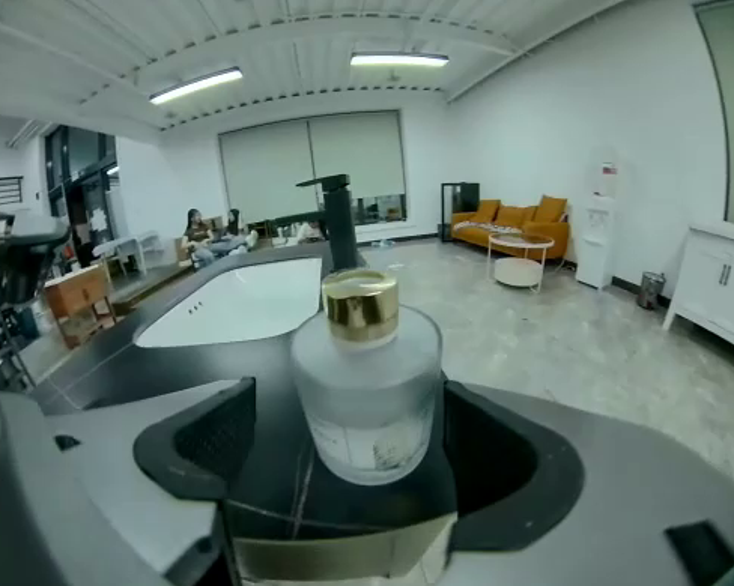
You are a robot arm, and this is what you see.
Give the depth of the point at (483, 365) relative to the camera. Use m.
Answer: 1.21 m
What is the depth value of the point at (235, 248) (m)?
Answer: 2.92 m
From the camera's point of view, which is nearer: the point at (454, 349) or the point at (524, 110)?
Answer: the point at (454, 349)
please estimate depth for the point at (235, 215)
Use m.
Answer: 3.08 m
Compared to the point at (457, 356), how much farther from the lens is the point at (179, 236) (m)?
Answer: 2.30 m
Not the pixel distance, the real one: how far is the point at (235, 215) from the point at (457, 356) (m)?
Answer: 3.52 m
